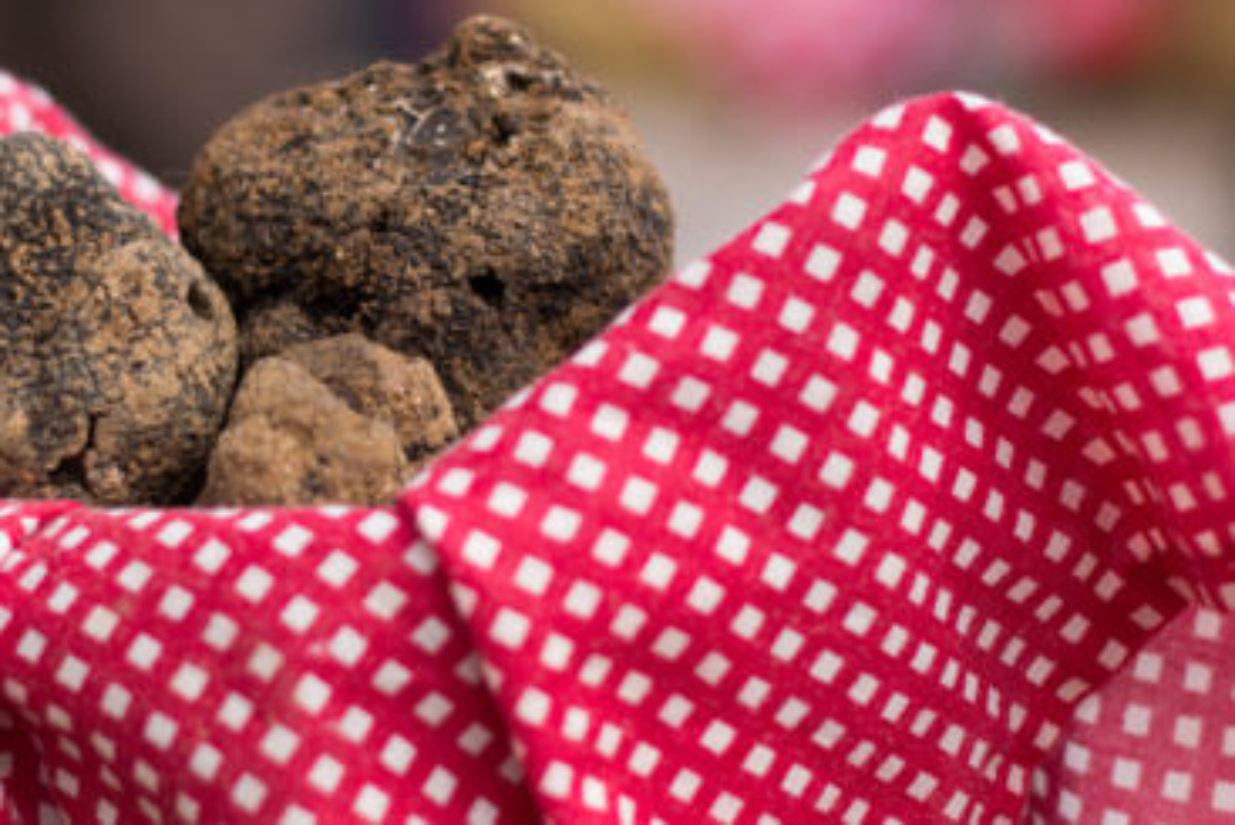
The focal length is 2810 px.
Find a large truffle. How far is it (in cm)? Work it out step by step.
Location: (435, 213)
Edge pixels: (180, 210), (671, 217)
Size in the image = sqrt((671 - 180)^2 + (217 - 210)^2) = 491 px
True size ≈ 6.4 cm
Depth = focal length * true size / size in the image = 2810 * 6.4 / 491 = 36.6 cm
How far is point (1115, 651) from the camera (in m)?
0.348
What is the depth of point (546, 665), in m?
0.321
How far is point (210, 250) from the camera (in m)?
0.371
